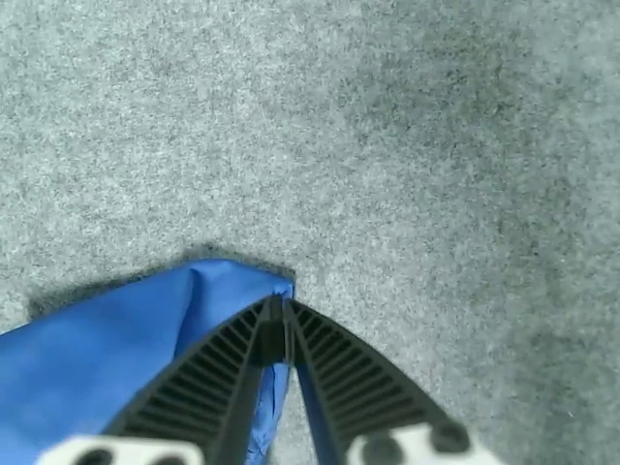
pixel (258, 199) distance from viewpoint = 24cm
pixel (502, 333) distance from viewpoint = 24cm
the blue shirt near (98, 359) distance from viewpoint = 21cm
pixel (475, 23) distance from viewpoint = 22cm
